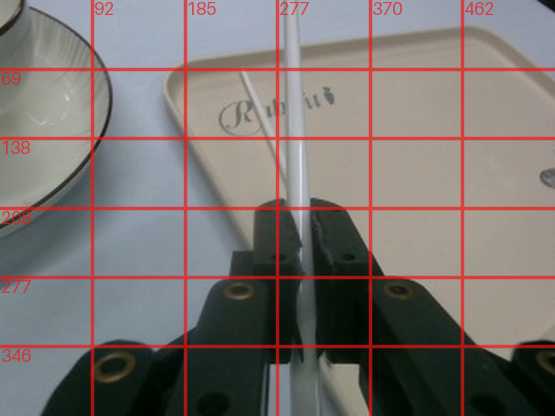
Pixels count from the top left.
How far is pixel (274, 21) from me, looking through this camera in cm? 33.3 centimeters
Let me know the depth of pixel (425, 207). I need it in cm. 25.0 centimeters
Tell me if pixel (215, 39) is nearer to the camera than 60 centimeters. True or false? true
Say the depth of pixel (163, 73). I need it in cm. 25.9 centimeters
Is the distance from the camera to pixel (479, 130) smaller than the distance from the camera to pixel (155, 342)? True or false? false
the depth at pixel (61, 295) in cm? 16.1 centimeters
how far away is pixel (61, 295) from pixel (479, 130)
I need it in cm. 32.3 centimeters
